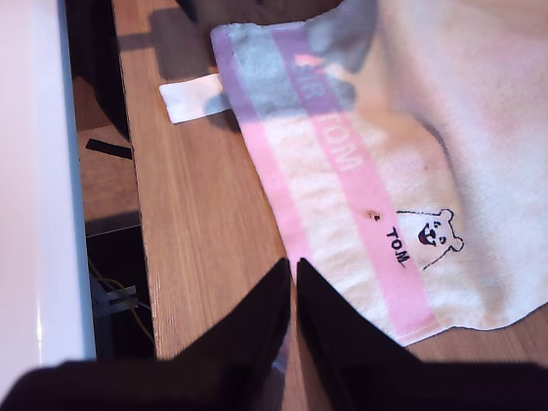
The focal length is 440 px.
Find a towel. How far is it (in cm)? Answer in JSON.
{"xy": [414, 118], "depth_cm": 26.7}
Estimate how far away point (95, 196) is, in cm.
102.3
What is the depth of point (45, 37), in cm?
29.2
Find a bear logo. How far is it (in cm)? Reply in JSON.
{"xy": [430, 237], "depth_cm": 24.4}
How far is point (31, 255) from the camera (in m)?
0.23
